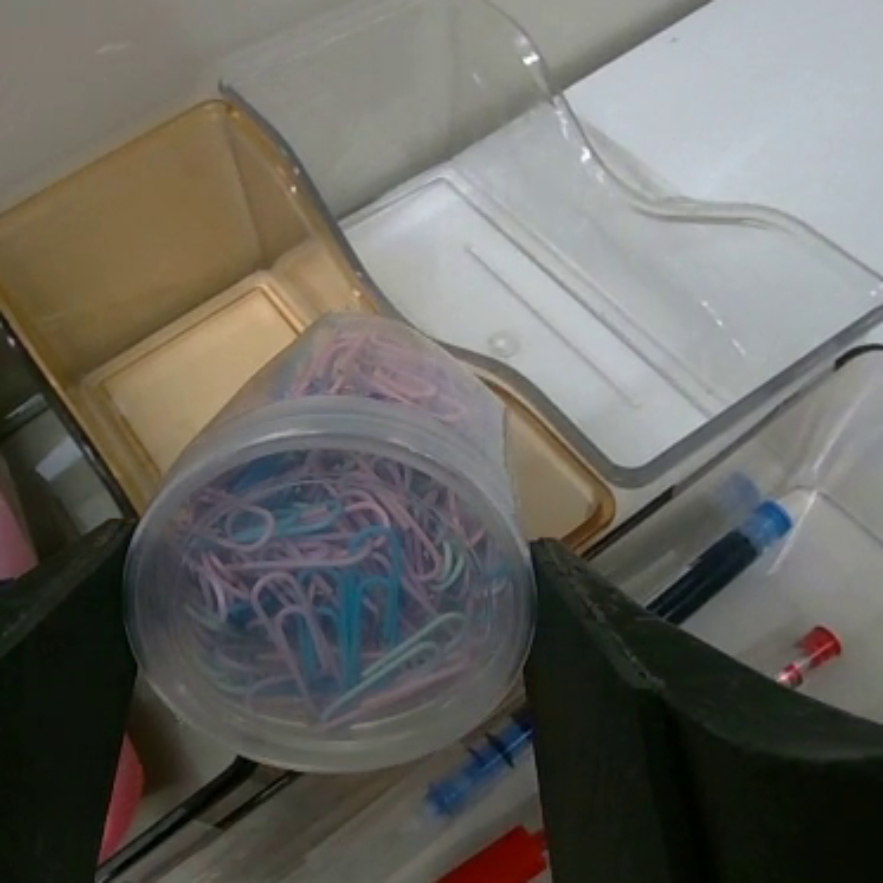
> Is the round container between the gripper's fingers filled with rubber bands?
No, it's filled with paper clips.
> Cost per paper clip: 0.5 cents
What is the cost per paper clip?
0.5 cents
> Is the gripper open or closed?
The gripper is partly open, with its fingers apart on either side of a round container.
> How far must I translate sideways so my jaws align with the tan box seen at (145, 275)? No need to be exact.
About 6 cm to the left.
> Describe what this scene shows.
A dark gripper is at a clear round container of pink, blue and pale green paper clips. Behind it are an amber-coloured bin and a clear bin, both open and apparently empty. Pens or markers with blue and red parts lie in clear trays on the right and below.
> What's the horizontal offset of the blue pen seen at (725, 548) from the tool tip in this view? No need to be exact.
Around 9 cm to the right.
